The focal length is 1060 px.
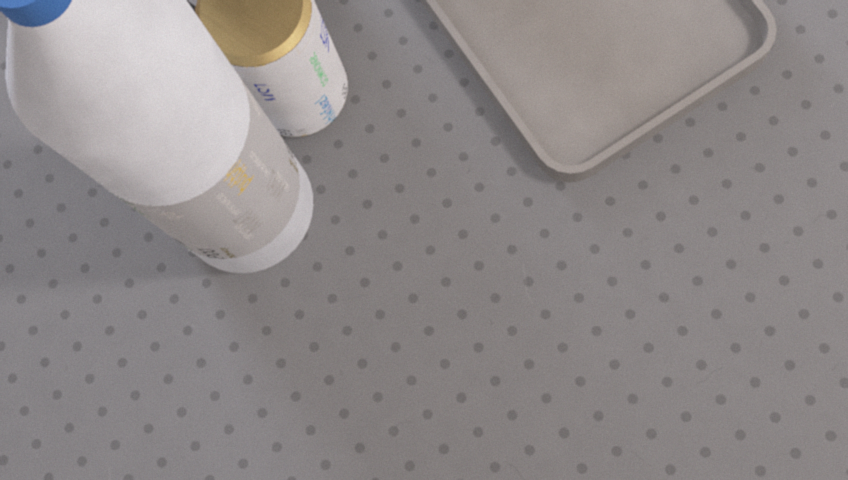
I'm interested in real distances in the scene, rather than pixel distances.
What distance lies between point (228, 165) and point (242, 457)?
210 mm

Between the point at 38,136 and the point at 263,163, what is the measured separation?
0.135 meters

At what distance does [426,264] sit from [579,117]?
0.134 metres

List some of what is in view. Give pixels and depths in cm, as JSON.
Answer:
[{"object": "can", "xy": [281, 59], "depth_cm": 57.9}]

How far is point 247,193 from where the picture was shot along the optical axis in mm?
559

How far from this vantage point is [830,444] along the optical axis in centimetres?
61.0

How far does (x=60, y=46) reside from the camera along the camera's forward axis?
1.333 feet

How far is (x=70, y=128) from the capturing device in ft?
1.437

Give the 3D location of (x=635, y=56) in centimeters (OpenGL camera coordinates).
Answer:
(13.5, 11.7, -67.7)

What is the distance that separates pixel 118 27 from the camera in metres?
0.418

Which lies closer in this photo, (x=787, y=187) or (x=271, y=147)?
(x=271, y=147)

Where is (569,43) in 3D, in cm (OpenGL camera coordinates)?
(9.4, 12.7, -68.4)

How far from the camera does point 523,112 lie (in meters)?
0.676

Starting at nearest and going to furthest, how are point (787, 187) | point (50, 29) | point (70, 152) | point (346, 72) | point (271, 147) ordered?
point (50, 29) → point (70, 152) → point (271, 147) → point (787, 187) → point (346, 72)

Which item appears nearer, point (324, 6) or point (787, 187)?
point (787, 187)

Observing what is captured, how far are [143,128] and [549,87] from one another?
311 mm

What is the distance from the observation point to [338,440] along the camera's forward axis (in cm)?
64.0

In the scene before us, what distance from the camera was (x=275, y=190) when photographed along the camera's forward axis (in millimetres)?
592
